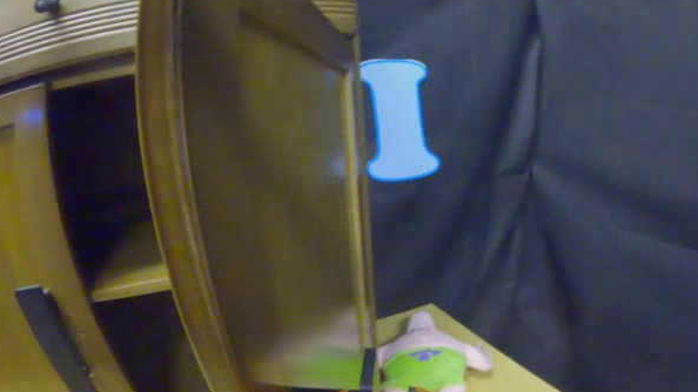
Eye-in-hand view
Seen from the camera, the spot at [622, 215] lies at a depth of 775mm.
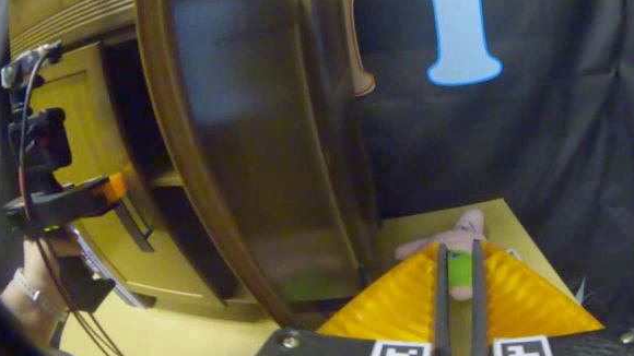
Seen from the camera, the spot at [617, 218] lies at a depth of 797mm.
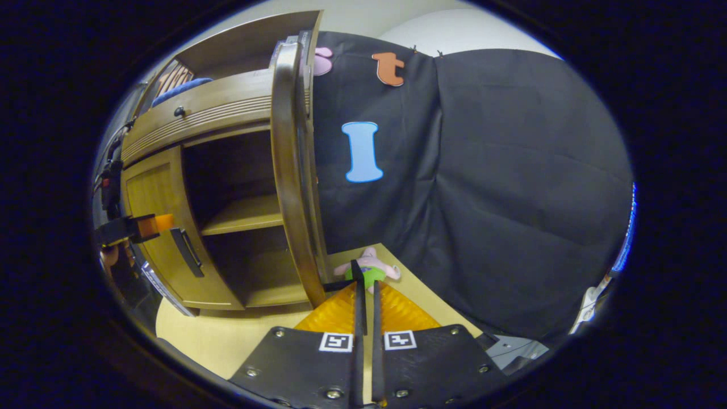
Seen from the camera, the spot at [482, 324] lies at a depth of 793mm.
